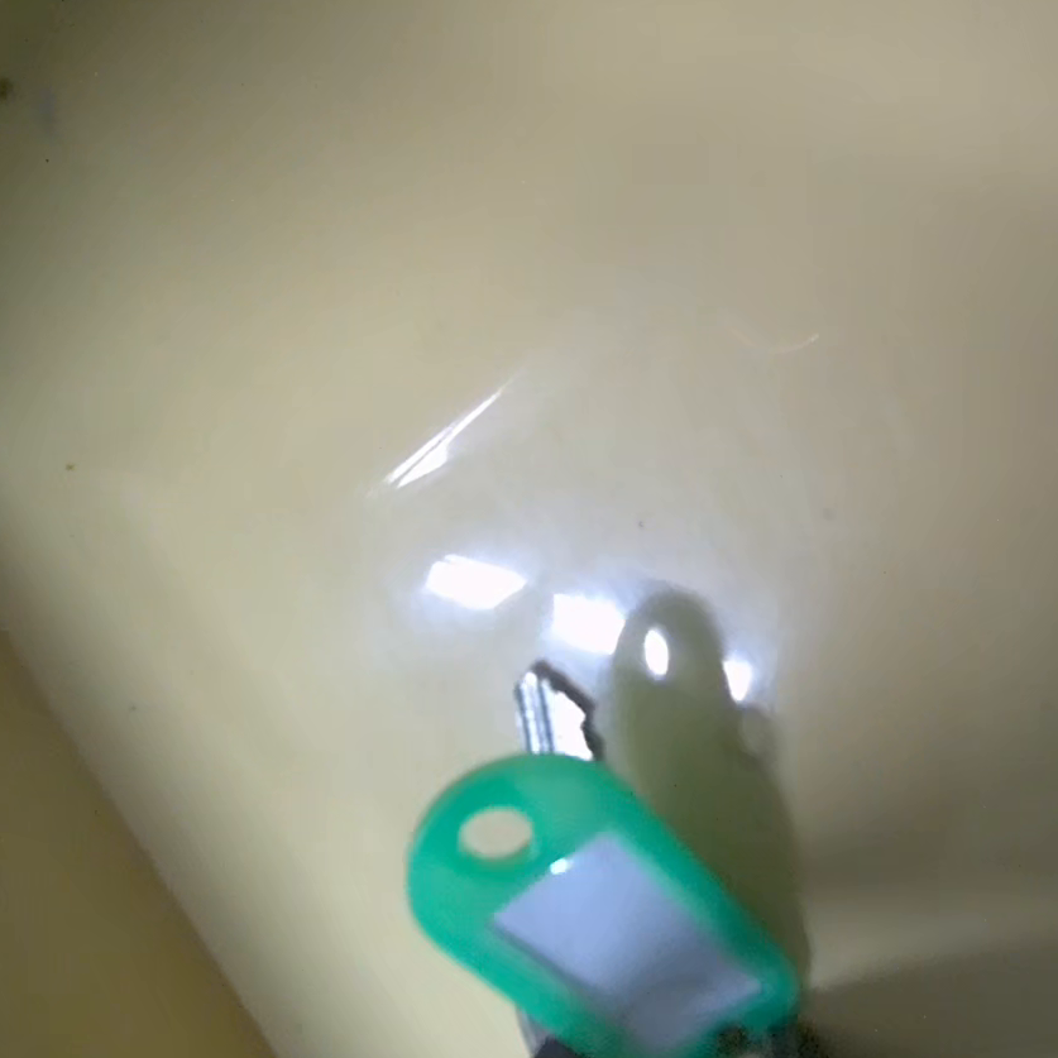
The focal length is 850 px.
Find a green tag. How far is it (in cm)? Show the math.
Pixel: (560, 890)
Opposite edges: (516, 1004), (678, 842)
Size in pixels = √((678 − 516)² + (1004 − 842)²) = 229 px
Real size ≈ 2.3 cm
Depth = focal length × real size ÷ size in pixels = 850 × 2.3 ÷ 229 = 8.5 cm
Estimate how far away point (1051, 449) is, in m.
0.07
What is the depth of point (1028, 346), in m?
0.07
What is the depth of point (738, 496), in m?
0.08
